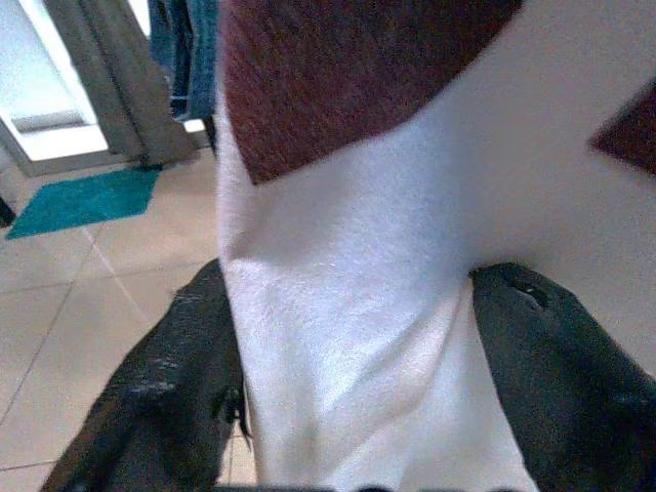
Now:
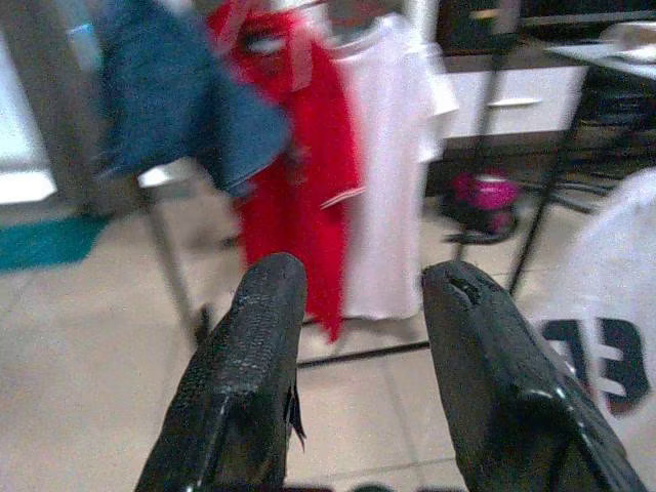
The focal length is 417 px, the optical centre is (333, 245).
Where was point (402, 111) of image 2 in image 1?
hidden
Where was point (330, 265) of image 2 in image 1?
hidden
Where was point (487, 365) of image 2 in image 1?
on the gripper
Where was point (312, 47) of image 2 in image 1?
out of view
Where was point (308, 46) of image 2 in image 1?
out of view
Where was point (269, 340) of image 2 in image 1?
on the gripper
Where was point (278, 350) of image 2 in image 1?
on the gripper
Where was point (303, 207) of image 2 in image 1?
hidden
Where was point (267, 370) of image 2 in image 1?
on the gripper
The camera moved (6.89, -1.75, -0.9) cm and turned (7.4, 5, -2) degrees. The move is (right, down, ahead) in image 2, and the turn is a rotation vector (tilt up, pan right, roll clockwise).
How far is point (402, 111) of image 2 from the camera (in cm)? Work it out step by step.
In image 1: hidden, so can't triangulate
Depth by eye ≈ 71.0 cm
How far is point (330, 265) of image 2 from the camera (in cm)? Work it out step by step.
In image 1: hidden, so can't triangulate
Depth by eye ≈ 85.5 cm
